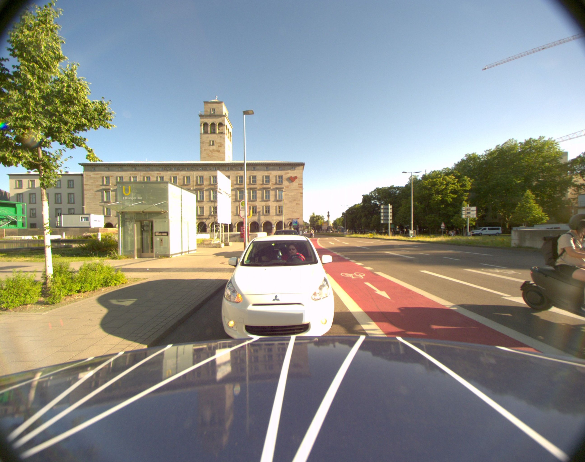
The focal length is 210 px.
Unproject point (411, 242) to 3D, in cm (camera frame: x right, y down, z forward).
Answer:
(1230, 99, 2139)

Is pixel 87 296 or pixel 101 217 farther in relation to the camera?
pixel 101 217

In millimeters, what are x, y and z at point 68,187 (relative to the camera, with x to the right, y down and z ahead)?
(-63872, -13007, 58226)

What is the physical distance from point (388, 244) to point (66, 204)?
83.7 meters

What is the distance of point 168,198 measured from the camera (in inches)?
449

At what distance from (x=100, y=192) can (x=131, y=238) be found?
61989 mm

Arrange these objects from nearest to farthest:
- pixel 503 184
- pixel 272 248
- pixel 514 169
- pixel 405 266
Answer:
pixel 272 248, pixel 405 266, pixel 503 184, pixel 514 169

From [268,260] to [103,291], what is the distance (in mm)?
4434

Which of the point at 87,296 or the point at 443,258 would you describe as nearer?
the point at 87,296

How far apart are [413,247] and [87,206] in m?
76.0

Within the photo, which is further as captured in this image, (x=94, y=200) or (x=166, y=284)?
(x=94, y=200)

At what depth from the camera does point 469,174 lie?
62896 mm

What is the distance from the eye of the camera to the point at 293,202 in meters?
56.0

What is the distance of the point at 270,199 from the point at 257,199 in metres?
3.56

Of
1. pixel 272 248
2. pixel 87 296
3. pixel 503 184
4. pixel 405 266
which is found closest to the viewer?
pixel 272 248

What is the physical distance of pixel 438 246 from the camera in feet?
55.3

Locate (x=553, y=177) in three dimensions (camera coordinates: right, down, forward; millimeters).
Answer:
(64009, -13749, 50607)

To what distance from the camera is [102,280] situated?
5.67 meters

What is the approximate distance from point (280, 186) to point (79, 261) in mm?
47702

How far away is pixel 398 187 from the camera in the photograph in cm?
7322

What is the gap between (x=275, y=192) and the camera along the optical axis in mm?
55925

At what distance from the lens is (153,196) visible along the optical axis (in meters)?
11.2

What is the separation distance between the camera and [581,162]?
48.6 m
